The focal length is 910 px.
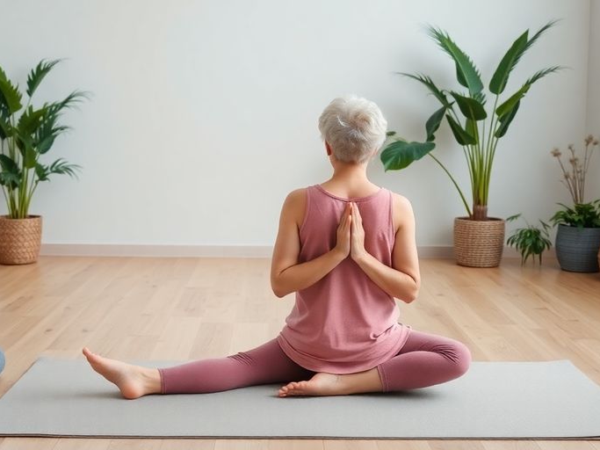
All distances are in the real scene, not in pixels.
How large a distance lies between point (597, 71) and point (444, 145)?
2.92ft

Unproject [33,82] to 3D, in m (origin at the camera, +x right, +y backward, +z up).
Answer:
(-1.41, -4.74, 0.76)

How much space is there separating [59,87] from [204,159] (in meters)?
0.91

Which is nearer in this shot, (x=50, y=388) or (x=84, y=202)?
(x=50, y=388)

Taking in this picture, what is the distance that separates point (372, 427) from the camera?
7.66 ft

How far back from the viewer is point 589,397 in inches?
103

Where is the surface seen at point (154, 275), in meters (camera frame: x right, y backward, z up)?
(-0.74, -4.56, -0.26)

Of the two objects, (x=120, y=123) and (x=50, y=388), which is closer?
(x=50, y=388)

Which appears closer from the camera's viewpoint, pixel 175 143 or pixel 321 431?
pixel 321 431

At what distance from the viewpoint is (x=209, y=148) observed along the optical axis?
5120 mm

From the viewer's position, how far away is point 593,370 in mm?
2955

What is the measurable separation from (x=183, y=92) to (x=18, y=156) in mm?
986

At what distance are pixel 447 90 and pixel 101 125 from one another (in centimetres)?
194

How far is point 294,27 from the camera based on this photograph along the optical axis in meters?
5.04

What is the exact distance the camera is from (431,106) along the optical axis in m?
5.11

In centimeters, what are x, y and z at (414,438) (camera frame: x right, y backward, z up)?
(29, -229, -53)

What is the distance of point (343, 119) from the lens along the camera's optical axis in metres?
2.44

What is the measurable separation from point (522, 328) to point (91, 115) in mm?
2740

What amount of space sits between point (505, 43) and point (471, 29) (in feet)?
0.67

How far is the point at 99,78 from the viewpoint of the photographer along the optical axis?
5048 millimetres

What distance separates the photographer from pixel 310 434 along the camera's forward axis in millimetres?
2278
